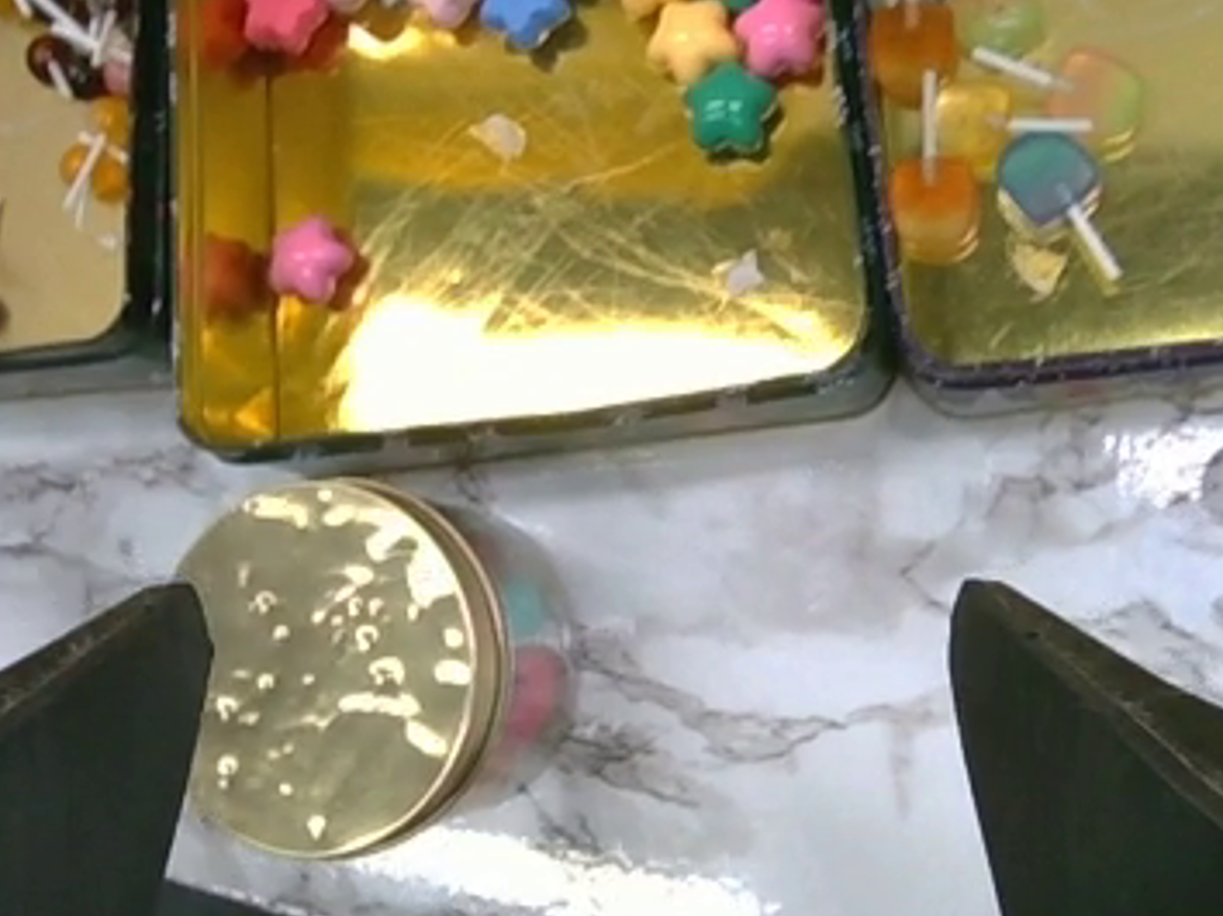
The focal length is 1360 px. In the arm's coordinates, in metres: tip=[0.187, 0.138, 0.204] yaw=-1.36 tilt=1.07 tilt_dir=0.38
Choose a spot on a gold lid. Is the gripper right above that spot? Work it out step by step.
Gold lid: pixel (354, 623)
Spot straight below the gripper: (833, 656)
Gap right in the picture ≈ -0.094 m
Gap up in the picture ≈ 0.007 m
Picture right, in the arm's axes = (cos(yaw), sin(yaw)) = (cos(-1.36), sin(-1.36)) = (0.209, -0.978)
Picture up, in the arm's axes = (-sin(yaw), cos(yaw)) = (0.978, 0.209)
Move = gap right × picture right + gap up × picture up = -0.094 × (0.209, -0.978) + 0.007 × (0.978, 0.209) = (-0.013, 0.093) m
New position = tip + move = (0.187, 0.138) + (-0.013, 0.093) = (0.174, 0.231) m
Distance to move = √((-0.013)² + 0.093²) = 0.094 m
Lined up (within 0.02 m)? 0.094 ≥ 0.02, so no
